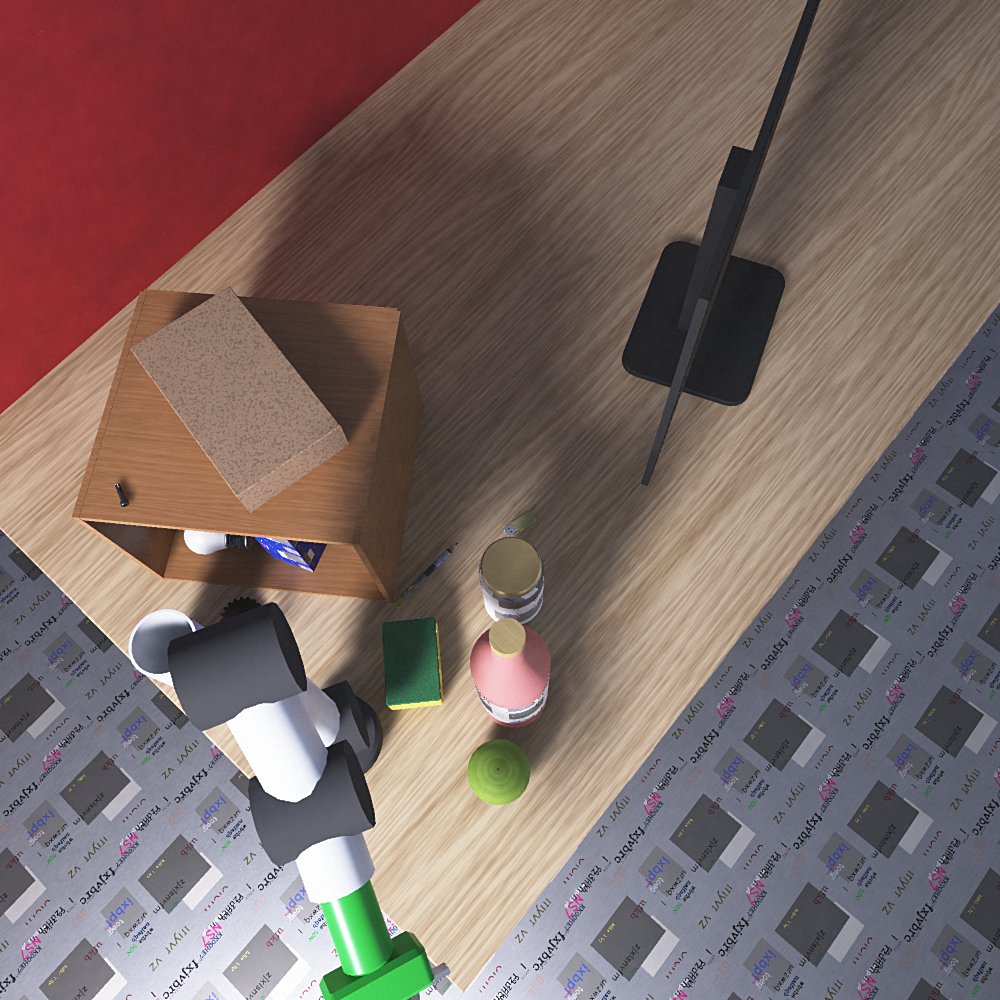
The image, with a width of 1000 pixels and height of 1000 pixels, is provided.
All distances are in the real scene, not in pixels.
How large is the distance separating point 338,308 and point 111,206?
0.376 m

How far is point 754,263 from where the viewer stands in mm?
1181

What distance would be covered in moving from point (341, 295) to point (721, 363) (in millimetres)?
517

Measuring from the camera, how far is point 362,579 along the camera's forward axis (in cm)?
104.1

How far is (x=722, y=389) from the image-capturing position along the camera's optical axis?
1.114m

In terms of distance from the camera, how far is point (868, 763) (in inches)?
64.32

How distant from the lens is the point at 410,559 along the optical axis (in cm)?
105.6

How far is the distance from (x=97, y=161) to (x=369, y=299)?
36.0 centimetres

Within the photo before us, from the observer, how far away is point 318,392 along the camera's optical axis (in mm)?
895

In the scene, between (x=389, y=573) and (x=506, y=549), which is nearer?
(x=506, y=549)

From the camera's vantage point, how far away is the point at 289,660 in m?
0.643

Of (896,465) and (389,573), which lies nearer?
(389,573)

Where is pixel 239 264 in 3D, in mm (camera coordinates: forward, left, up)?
(1220, 363, 328)

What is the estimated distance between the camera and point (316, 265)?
121.5 centimetres

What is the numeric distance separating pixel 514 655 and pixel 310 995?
3.753 ft

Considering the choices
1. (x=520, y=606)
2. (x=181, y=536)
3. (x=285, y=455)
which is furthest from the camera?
(x=181, y=536)

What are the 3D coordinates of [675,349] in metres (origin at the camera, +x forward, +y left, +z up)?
(1.137, -0.228, 0.196)

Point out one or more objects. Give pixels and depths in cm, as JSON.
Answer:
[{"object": "sponge", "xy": [412, 663], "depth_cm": 97.2}, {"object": "plug", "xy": [520, 523], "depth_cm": 105.9}]
